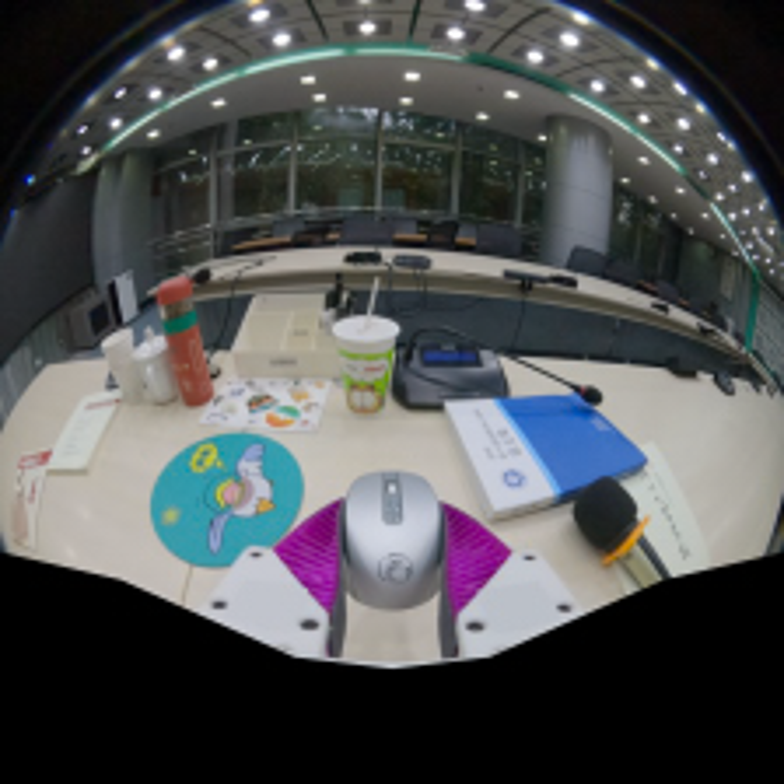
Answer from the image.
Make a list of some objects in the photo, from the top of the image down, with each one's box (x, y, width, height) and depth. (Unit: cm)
1. black conference microphone: [182, 256, 94, 31], 45.2 cm
2. red bottle: [158, 276, 56, 130], 39.2 cm
3. beige storage box: [231, 294, 109, 84], 56.0 cm
4. white paper cup: [332, 315, 67, 98], 39.1 cm
5. black conference microphone: [402, 326, 200, 80], 45.5 cm
6. white ceramic mug: [133, 329, 45, 73], 40.9 cm
7. black microphone: [500, 354, 102, 52], 45.3 cm
8. sticker sheet: [200, 378, 132, 52], 48.5 cm
9. blue and white book: [444, 396, 204, 122], 37.7 cm
10. round teal mouse pad: [150, 434, 154, 133], 31.9 cm
11. black microphone: [574, 476, 98, 112], 24.9 cm

